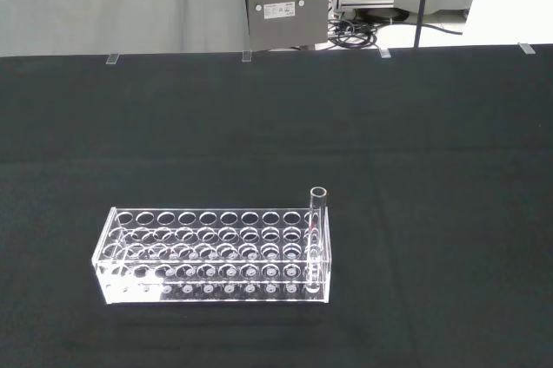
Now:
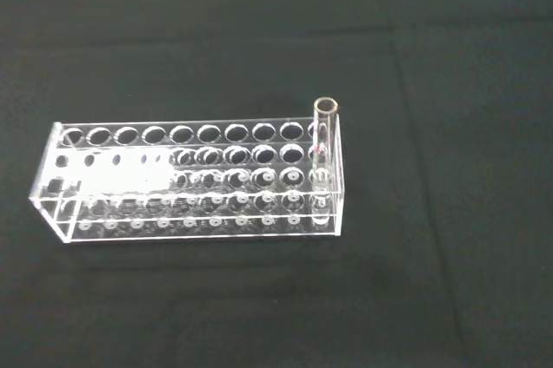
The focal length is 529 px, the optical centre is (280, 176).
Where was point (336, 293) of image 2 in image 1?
[324, 346]
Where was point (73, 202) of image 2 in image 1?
[120, 267]
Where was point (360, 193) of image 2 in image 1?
[344, 271]
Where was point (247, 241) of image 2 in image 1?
[254, 306]
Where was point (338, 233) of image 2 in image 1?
[326, 301]
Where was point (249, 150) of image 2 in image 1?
[259, 230]
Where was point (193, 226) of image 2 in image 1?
[211, 292]
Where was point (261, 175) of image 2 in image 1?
[267, 253]
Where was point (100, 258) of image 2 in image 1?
[136, 315]
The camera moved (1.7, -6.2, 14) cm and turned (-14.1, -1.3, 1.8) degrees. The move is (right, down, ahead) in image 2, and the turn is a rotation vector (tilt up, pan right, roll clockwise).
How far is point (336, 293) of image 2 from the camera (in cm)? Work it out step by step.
Same point in image 1: (324, 346)
Lens distortion: small
Corrected for the turn = (324, 346) rotated by (14.1, 1.3, -1.8) degrees = (337, 209)
Shift in y = 209 - 293 = -84 px
Pixels from centre = 209 - 176 = 33 px
Depth = (focal length * move down - pixels from centre * move ahead) / shift = (529 * (-6.2) - 33 * 14) / (-84) = (-3279.8 - 462) / (-84) = -3741.8 / (-84) = 44.5 cm
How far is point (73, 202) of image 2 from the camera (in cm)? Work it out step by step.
Same point in image 1: (120, 267)
Lens distortion: small
Corrected for the turn = (120, 267) rotated by (14.1, 1.3, -1.8) degrees = (136, 140)
Shift in x = 136 - 73 = 63 px
Pixels from centre = 136 - 280 = -144 px
Depth = (focal length * move right - pixels from centre * move ahead) / shift = (529 * 1.7 - (-144) * 14) / 63 = (899.3 - (-2016)) / 63 = 2915.3 / 63 = 46.3 cm
